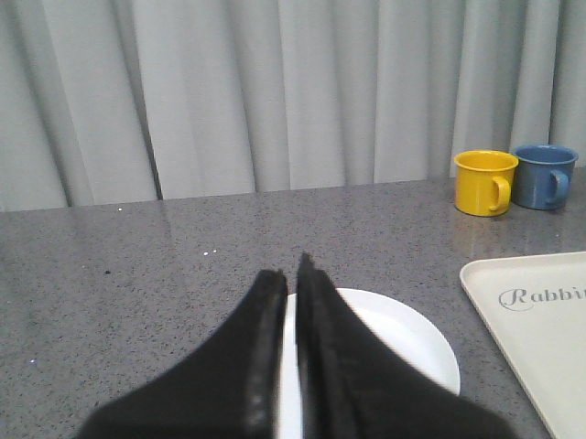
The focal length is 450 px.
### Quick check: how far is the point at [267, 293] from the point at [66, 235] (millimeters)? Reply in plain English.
It's about 637mm.

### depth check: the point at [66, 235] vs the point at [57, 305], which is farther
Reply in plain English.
It would be the point at [66, 235].

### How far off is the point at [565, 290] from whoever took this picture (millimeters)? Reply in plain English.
Somewhere near 437mm.

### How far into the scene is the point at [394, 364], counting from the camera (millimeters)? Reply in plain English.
Depth: 75mm.

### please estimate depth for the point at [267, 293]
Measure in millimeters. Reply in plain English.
Somewhere near 102mm.

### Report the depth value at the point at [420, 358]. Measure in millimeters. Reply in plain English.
The point at [420, 358] sits about 371mm away.

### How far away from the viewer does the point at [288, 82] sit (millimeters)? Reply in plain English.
Looks like 662mm.

